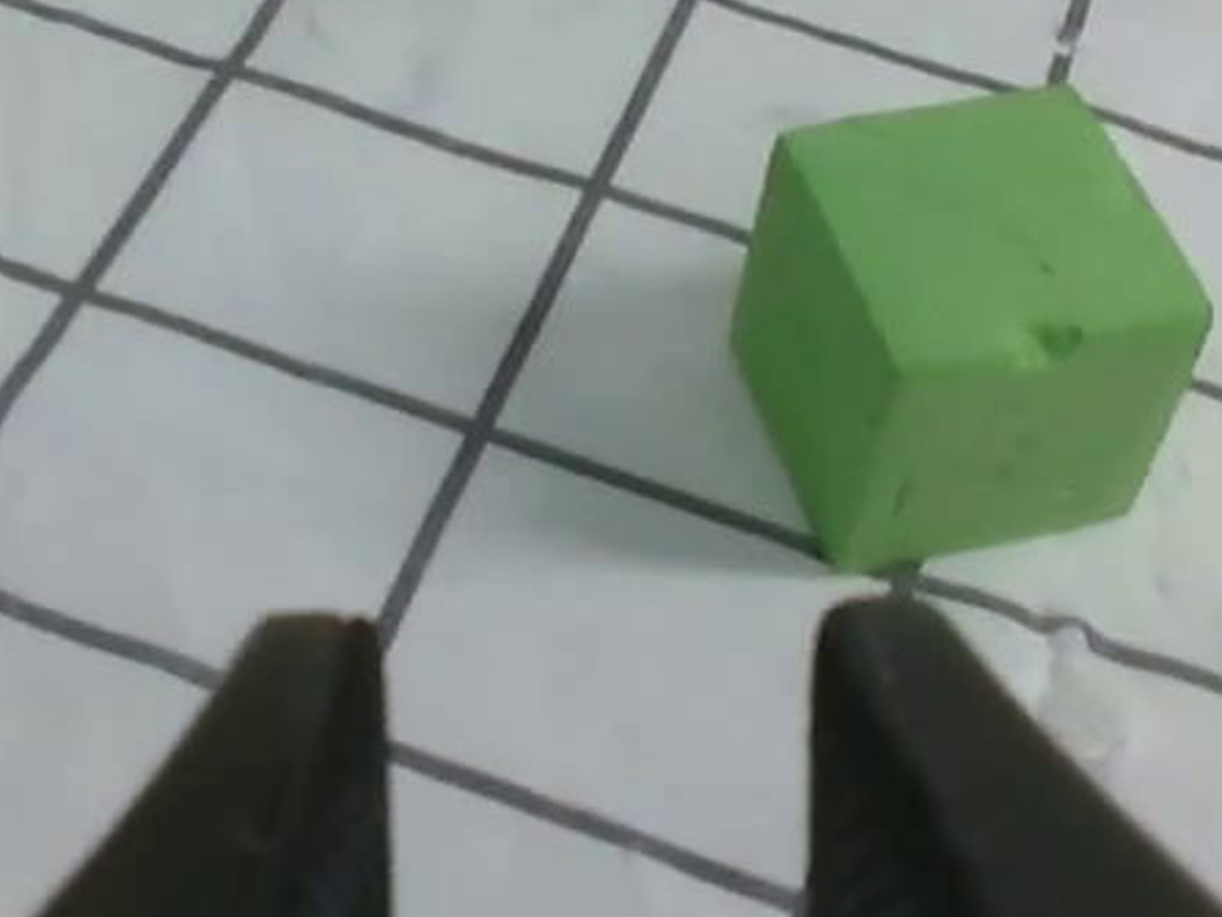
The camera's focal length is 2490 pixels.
### If the image were rotated a full 360 degrees, which side would the green cube near column 975, row 312 be on, left or right?
Right.

### Rotating the image by a full turn, which half holds the green cube near column 975, row 312, left or right?
Right.

